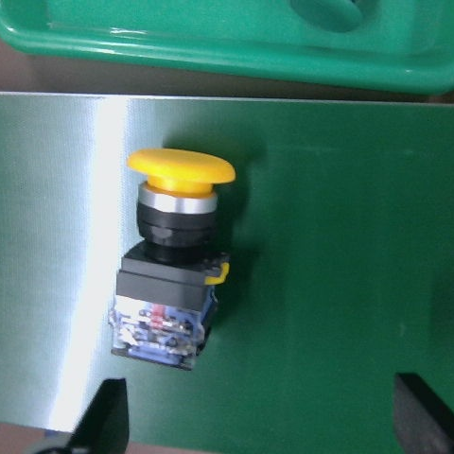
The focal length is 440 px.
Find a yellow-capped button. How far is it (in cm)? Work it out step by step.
Location: (173, 170)
Edge pixels: (127, 163), (232, 179)
Size in pixels = sqrt((232 - 127)**2 + (179 - 163)**2) = 106 px
Real size ~ 3.7 cm
Distance = focal length * real size / size in pixels = 440 * 3.7 / 106 = 15.4 cm
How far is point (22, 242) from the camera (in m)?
0.194
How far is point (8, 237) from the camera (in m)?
0.194
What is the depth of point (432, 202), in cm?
16.7
